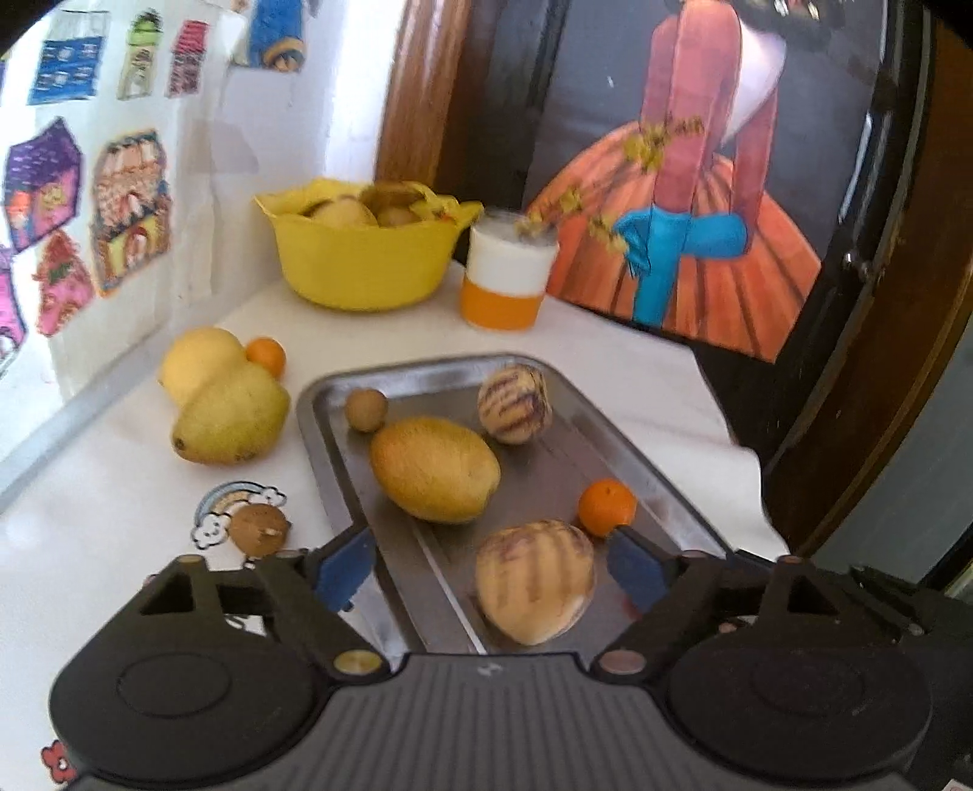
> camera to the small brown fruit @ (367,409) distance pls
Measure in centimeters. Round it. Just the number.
27
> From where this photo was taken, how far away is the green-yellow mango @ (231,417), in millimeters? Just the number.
209
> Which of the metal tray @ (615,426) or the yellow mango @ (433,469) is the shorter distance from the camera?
yellow mango
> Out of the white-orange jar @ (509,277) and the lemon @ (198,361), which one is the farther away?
white-orange jar
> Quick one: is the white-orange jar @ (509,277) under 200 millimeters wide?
Yes
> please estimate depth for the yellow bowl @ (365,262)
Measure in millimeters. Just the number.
346
